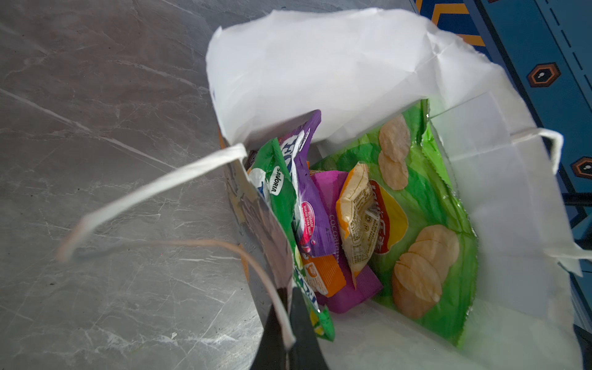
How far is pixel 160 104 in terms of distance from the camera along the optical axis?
32.3 cm

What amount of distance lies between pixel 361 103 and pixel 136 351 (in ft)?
1.268

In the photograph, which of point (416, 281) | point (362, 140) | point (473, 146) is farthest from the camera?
point (362, 140)

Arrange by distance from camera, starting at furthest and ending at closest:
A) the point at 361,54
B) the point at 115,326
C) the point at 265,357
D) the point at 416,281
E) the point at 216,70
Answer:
1. the point at 115,326
2. the point at 416,281
3. the point at 361,54
4. the point at 216,70
5. the point at 265,357

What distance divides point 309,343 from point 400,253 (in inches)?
7.06

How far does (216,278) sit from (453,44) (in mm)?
343

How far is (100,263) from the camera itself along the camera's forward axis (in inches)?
10.71

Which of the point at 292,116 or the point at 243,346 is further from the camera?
the point at 243,346

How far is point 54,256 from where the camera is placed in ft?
0.856

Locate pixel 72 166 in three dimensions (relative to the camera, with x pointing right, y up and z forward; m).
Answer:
(-0.295, 0.019, 0.281)

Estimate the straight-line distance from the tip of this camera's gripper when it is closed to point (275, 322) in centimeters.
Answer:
2.2

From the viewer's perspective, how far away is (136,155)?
0.994 feet

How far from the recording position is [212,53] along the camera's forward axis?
0.087 metres

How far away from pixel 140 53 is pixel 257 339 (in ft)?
1.471

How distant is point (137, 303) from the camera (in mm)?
275

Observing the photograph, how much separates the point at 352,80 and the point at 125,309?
0.366m

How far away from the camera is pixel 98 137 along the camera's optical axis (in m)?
0.294

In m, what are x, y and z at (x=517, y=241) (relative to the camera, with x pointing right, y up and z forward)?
(0.154, -0.038, 0.140)

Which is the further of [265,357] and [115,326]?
[115,326]

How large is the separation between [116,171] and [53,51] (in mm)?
188

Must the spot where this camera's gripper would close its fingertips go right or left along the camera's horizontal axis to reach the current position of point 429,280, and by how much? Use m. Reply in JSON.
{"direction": "right", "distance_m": 0.120}

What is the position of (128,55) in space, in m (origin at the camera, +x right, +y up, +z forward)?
(-0.251, 0.183, 0.323)

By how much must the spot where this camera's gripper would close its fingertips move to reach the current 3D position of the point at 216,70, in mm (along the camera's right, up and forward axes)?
(-33, 98, 1)

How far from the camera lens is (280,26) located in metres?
0.091

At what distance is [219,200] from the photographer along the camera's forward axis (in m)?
0.322

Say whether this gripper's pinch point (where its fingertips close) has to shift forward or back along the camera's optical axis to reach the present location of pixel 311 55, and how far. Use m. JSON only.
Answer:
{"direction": "forward", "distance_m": 0.025}

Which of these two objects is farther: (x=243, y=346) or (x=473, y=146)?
(x=243, y=346)
